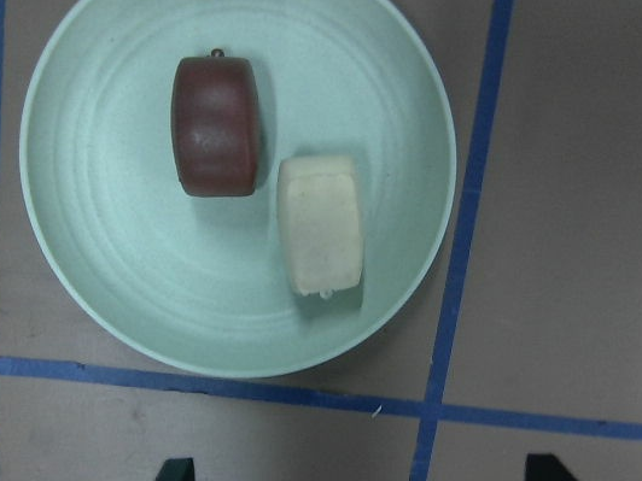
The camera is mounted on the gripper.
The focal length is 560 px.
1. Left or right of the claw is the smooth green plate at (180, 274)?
Left
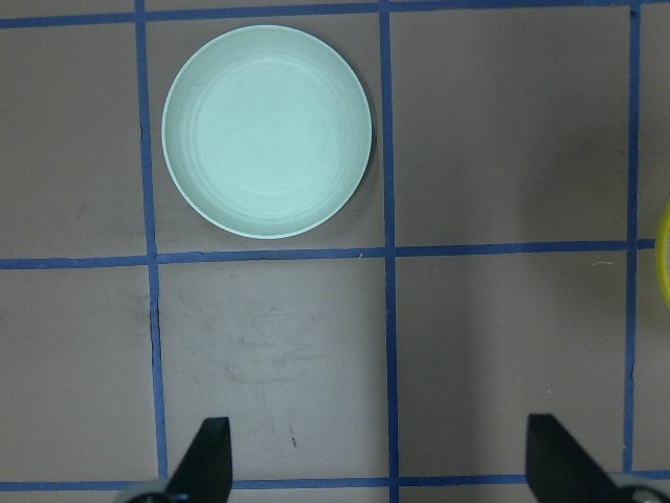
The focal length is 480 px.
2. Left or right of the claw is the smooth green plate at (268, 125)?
Left
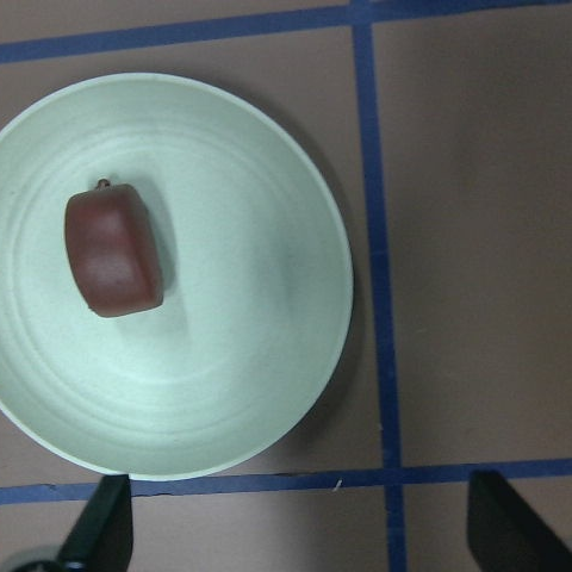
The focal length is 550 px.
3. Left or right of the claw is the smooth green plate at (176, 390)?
Left
